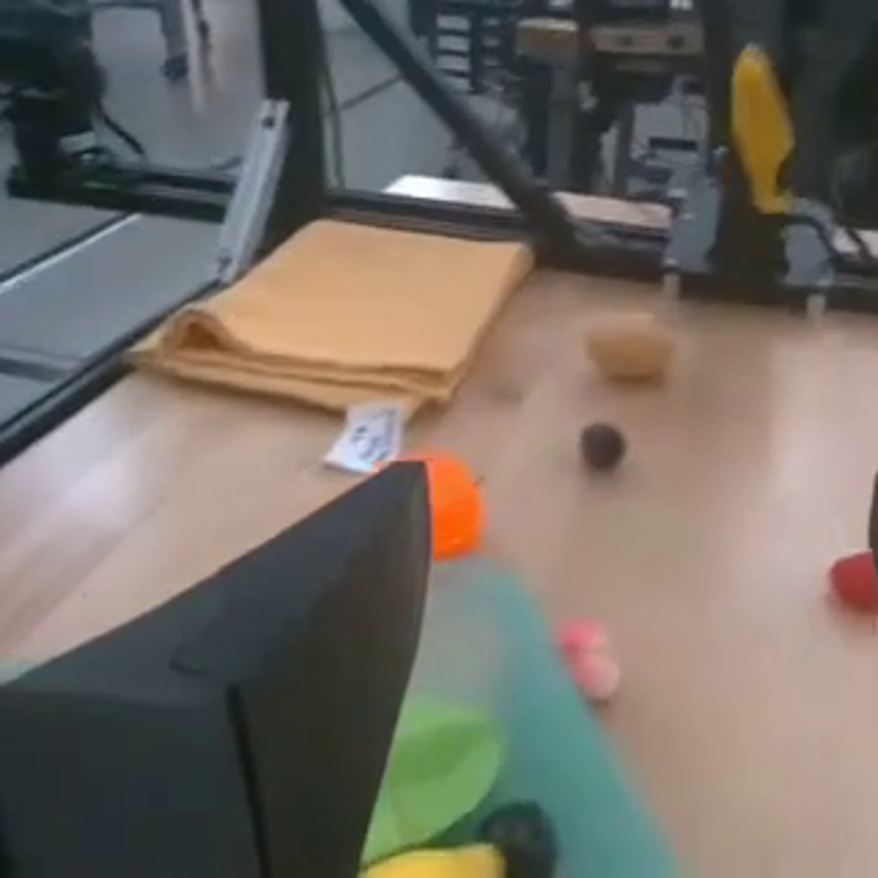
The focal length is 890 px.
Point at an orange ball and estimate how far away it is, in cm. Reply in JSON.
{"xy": [459, 511], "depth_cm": 38.4}
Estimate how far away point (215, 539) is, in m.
0.396
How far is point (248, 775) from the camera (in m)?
0.064
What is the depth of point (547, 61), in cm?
187.6
